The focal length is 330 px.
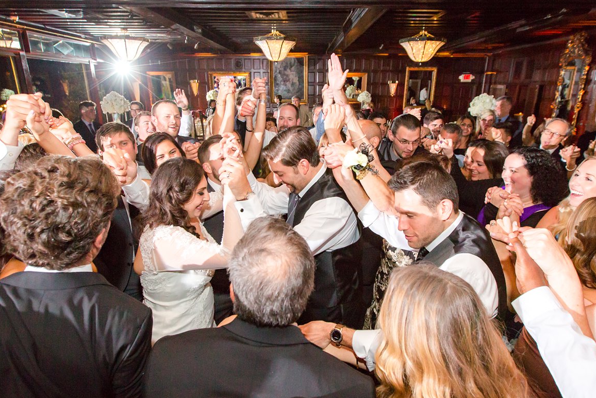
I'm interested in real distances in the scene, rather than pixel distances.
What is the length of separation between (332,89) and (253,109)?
1.35 metres

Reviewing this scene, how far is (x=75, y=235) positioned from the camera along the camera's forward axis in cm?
104

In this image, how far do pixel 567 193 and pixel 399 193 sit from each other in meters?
2.82

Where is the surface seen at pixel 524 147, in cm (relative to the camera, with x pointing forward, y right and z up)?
(249, 170, 39)

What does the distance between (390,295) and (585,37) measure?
9.21 metres

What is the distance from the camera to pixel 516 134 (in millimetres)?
7536

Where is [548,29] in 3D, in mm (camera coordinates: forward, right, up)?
(7353, 5608, 3792)

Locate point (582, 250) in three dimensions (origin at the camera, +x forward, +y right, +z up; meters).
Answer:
(1.64, 1.40, -0.25)

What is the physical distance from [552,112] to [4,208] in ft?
34.9

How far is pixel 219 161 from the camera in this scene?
8.96ft

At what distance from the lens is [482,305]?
1.04 meters

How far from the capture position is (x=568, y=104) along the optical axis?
24.4 ft

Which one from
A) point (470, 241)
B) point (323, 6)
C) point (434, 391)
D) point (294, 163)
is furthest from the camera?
point (323, 6)

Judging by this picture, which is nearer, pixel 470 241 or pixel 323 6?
pixel 470 241

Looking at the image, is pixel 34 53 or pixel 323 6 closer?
pixel 323 6

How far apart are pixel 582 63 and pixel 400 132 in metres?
6.53

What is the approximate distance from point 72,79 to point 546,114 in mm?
13441

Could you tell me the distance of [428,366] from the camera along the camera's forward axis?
99 cm

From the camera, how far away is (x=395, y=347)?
41.6 inches

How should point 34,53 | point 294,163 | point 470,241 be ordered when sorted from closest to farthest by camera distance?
point 470,241 → point 294,163 → point 34,53

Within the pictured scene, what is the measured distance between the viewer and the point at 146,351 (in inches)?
43.6

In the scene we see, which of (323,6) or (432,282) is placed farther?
(323,6)

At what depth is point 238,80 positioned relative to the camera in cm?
1289
